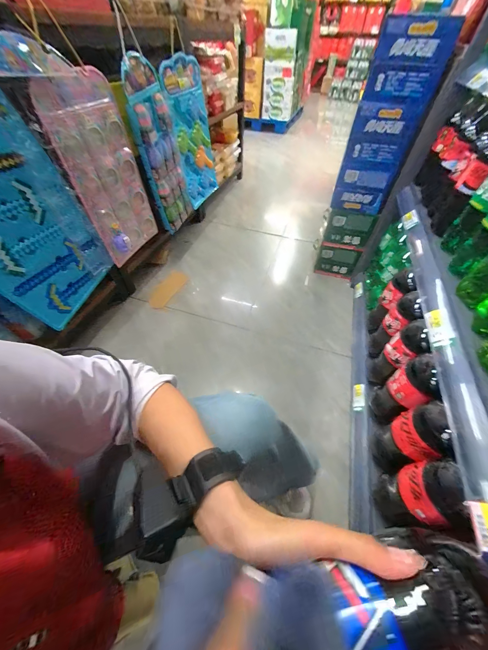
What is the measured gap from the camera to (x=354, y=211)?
1048 mm

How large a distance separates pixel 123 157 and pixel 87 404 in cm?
99.8

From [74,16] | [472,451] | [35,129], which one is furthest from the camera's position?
[74,16]

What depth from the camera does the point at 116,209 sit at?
3.019 ft

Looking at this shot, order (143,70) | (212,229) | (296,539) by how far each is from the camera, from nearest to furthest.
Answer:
(296,539) → (143,70) → (212,229)

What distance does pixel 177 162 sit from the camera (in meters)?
1.12

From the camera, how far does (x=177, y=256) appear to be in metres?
1.44

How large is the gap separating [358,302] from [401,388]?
57.2 centimetres

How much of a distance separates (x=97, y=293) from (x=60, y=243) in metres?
0.27

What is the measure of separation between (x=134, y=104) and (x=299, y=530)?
4.196 ft

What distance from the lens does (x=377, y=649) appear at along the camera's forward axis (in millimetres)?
129

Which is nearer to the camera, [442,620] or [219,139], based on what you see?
[442,620]

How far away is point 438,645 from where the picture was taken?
0.448 feet

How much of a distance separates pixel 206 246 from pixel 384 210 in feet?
3.31

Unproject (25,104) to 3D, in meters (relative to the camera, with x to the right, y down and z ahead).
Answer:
(-0.562, -0.569, 0.614)

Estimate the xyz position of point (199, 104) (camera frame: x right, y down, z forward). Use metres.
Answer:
(-0.213, -1.058, 1.143)

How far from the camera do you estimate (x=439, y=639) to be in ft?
0.45

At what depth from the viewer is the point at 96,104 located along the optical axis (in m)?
0.76

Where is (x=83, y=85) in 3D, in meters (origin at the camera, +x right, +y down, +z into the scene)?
(-0.488, -0.729, 0.727)

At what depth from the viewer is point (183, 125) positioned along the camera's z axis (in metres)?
1.23

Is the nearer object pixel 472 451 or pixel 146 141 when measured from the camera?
pixel 472 451

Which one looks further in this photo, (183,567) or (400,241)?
(400,241)

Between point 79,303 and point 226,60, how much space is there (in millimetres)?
1629
